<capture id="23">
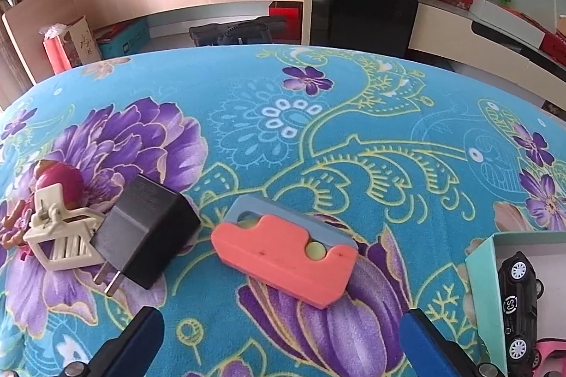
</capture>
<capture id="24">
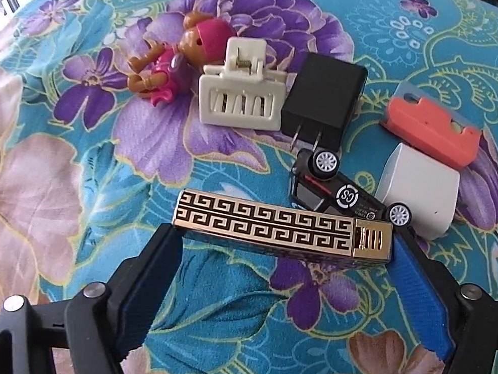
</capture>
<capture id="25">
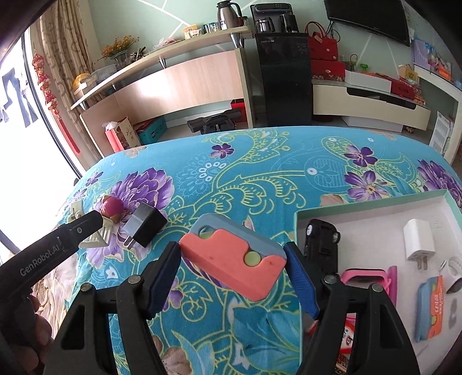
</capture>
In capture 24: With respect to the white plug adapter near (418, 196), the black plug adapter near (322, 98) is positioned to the left in the frame.
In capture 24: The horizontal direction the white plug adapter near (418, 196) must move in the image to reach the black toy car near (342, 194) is left.
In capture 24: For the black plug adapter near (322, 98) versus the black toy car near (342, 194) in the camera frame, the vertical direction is up.
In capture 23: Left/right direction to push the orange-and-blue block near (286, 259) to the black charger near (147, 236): left.
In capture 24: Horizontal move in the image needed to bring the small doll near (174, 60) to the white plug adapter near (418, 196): right.
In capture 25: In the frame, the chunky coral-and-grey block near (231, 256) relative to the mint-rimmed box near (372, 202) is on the left.
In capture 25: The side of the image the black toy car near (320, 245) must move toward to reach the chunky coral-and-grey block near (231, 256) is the left.
